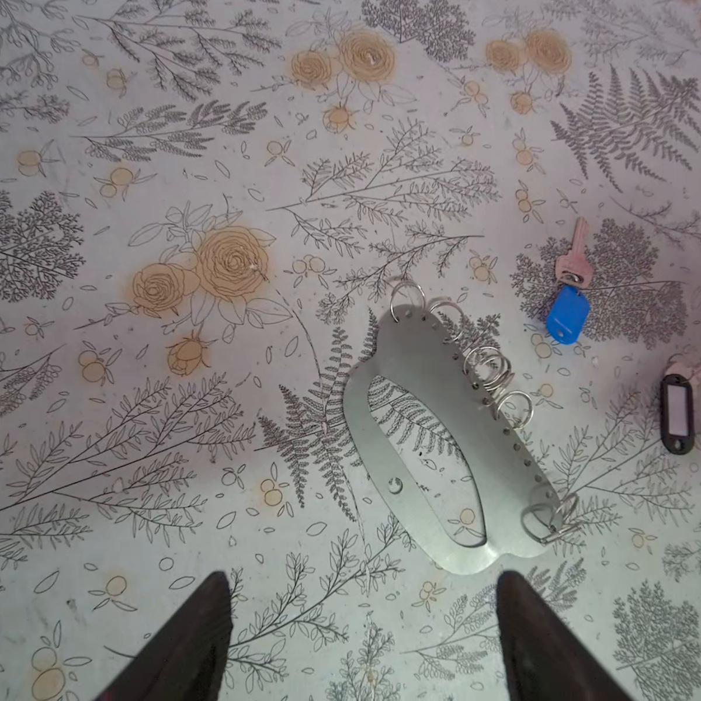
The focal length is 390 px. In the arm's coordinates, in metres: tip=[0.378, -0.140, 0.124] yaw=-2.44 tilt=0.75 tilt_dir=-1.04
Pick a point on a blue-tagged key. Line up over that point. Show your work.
Blue-tagged key: at (568, 304)
Where the gripper would land: (328, 535)
Offset right in the picture ≈ 0.150 m
Offset up in the picture ≈ 0.127 m
Picture right, in the arm's axes = (cos(yaw), sin(yaw)) = (cos(-2.44), sin(-2.44)) = (-0.764, -0.645)
Picture up, in the arm's axes = (-sin(yaw), cos(yaw)) = (0.645, -0.764)
Move = offset right × picture right + offset up × picture up = 0.150 × (-0.764, -0.645) + 0.127 × (0.645, -0.764) = (-0.033, -0.194) m
New position = tip + move = (0.378, -0.140) + (-0.033, -0.194) = (0.345, -0.334) m
Distance to move = √((-0.033)² + (-0.194)²) = 0.197 m
Lined up already (within 0.02 m)? 0.197 ≥ 0.02, so no
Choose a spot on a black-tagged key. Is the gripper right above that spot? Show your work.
Black-tagged key: at (677, 412)
Where the gripper would land: (328, 535)
Offset right in the picture ≈ 0.225 m
Offset up in the picture ≈ 0.065 m
Picture right, in the arm's axes = (cos(yaw), sin(yaw)) = (cos(-2.44), sin(-2.44)) = (-0.764, -0.645)
Picture up, in the arm's axes = (-sin(yaw), cos(yaw)) = (0.645, -0.764)
Move = offset right × picture right + offset up × picture up = 0.225 × (-0.764, -0.645) + 0.065 × (0.645, -0.764) = (-0.130, -0.195) m
New position = tip + move = (0.378, -0.140) + (-0.130, -0.195) = (0.248, -0.335) m
Distance to move = √((-0.130)² + (-0.195)²) = 0.234 m
Lined up (within 0.02 m)? 0.234 ≥ 0.02, so no
